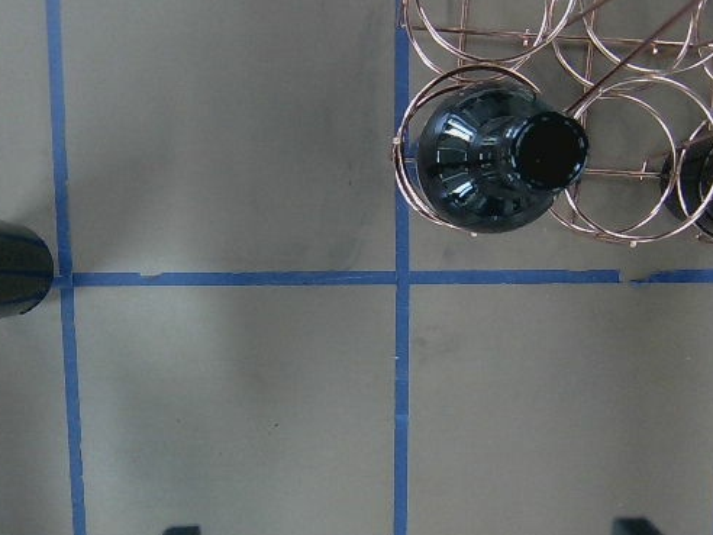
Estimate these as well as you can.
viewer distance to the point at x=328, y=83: 47.6 cm.
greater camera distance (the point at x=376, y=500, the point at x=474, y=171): The point at x=376, y=500.
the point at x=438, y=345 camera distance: 49.1 cm.
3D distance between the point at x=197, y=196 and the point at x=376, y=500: 26.1 cm.
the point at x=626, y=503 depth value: 49.8 cm.
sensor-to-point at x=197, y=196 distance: 48.5 cm.
